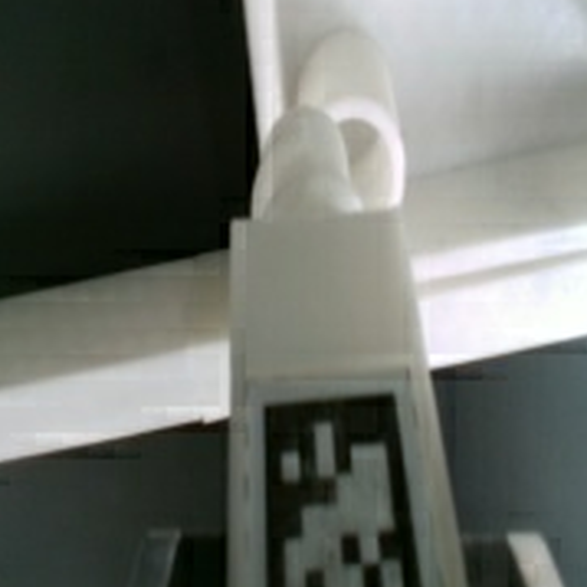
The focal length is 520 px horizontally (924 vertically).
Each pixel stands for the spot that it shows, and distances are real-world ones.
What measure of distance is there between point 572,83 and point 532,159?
0.059 feet

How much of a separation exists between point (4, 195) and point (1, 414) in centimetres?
4.4

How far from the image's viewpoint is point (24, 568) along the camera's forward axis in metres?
0.273

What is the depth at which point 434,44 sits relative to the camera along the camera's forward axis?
0.168m

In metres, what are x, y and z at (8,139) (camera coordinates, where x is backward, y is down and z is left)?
(-0.180, -0.030, 0.097)

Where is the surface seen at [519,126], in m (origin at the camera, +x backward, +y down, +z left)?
(-0.179, -0.033, -0.079)

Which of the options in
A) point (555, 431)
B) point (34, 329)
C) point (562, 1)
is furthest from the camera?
point (555, 431)

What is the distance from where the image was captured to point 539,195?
0.561 ft

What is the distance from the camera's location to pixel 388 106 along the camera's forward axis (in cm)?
15.4

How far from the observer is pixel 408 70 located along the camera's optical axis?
17.2 centimetres

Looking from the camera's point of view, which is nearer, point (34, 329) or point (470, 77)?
point (470, 77)

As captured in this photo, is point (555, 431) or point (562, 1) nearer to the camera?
point (562, 1)

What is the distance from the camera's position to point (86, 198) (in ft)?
0.619

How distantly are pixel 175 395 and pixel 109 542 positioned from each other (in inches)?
4.32

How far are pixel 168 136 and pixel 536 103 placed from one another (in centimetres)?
12.6

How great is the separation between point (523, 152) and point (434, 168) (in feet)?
0.102

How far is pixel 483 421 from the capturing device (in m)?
0.238

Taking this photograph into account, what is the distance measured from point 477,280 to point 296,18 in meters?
0.076

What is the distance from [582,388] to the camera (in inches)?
9.11

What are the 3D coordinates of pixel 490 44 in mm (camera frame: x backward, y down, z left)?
(-168, -46, -64)

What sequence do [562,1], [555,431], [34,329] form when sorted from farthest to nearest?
[555,431] > [34,329] > [562,1]

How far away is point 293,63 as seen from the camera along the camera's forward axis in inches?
6.68
